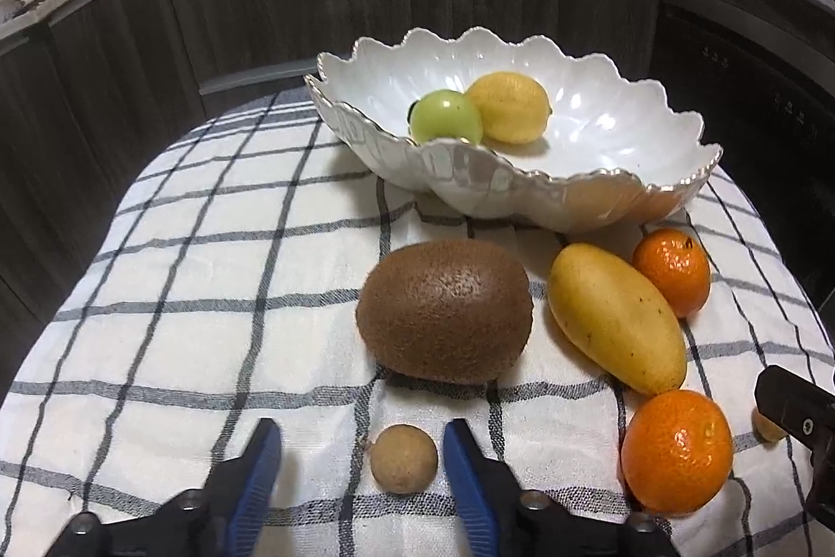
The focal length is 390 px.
1. If you swept your gaze across the photo from one side edge to the other, which edge, left or right, should you start from to reach the white scalloped bowl at <614, 154> as late as possible?
left
2. Would taping a card over the right half of the image leave the checked cloth at <211, 314> mostly uncovered?
yes
3. In the OpenGL convention, where the camera looks down the negative z axis, which object has a z value nearer to zero, the green fruit at <444, 114> or the brown kiwi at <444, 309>?
the brown kiwi
4. If paint floods the photo upward from the bottom, does the brown kiwi stay clear of it longer than the green fruit at <444, 114>?
no
